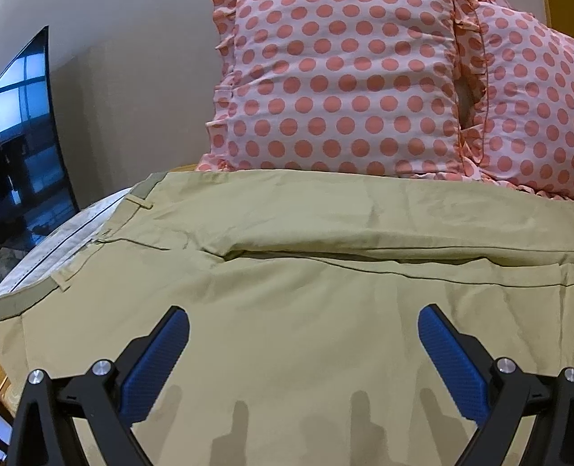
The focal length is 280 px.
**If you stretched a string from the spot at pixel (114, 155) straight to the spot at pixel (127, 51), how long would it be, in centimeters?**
29.2 cm.

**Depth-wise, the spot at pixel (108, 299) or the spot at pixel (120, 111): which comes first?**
The spot at pixel (108, 299).

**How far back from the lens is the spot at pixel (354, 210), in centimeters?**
29.7 cm.

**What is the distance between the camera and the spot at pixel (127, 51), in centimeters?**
49.9 cm.

